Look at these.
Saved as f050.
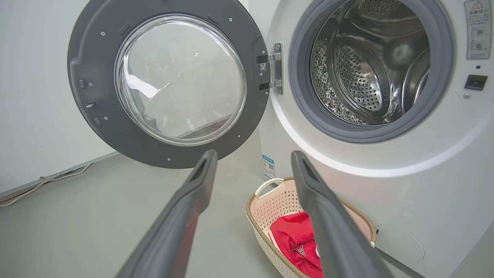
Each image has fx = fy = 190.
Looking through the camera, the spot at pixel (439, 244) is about 38 cm away.
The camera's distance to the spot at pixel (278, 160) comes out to 72 cm.
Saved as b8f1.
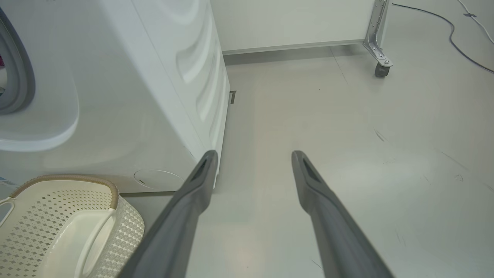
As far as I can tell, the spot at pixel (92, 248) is 31 cm from the camera.
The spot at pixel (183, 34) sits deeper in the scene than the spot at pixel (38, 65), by 12 cm.
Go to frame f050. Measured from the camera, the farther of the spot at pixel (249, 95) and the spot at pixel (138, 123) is the spot at pixel (249, 95).
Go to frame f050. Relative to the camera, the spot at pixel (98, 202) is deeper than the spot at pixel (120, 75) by 48 cm.
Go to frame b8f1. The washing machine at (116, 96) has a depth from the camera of 26 cm.
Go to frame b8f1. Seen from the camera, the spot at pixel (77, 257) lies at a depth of 45 cm.
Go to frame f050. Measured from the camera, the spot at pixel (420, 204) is 38 cm away.
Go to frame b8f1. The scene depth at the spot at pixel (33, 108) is 31 cm.
